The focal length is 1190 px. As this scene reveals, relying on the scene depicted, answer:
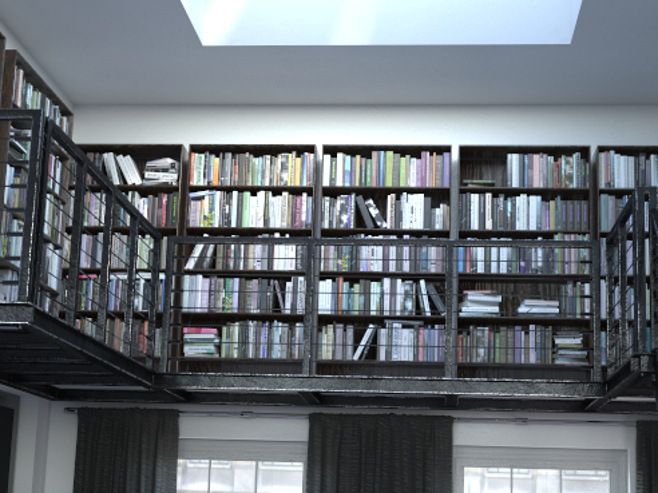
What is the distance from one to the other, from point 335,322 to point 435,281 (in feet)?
2.47

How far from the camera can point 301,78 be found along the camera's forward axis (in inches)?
307

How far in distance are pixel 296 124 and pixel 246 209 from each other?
778mm

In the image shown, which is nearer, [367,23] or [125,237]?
[367,23]

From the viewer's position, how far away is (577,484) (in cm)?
767

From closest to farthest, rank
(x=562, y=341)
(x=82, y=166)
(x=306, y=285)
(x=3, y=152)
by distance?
(x=82, y=166) → (x=3, y=152) → (x=306, y=285) → (x=562, y=341)

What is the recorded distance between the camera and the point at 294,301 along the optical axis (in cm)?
771

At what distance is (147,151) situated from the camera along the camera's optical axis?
26.8 feet

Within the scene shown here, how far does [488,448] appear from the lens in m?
7.76

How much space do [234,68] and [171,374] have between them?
2.05 metres

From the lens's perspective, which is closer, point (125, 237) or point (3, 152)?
point (3, 152)

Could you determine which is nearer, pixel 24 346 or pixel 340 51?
pixel 24 346

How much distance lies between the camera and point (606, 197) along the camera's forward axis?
25.2ft

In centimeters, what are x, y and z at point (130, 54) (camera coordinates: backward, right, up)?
(-750, -124, 120)

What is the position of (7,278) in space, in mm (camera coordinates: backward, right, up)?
(-6463, -1752, -176)

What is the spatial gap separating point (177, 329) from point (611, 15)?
339 cm

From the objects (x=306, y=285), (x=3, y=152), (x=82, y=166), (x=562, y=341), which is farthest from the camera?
(x=562, y=341)

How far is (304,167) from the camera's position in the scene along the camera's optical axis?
26.0 ft

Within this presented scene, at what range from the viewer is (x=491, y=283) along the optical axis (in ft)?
25.8

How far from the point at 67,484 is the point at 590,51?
436 centimetres

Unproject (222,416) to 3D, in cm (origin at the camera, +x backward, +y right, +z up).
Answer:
(-784, -71, -113)

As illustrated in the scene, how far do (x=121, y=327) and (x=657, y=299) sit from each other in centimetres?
363

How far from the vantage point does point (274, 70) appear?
768 centimetres
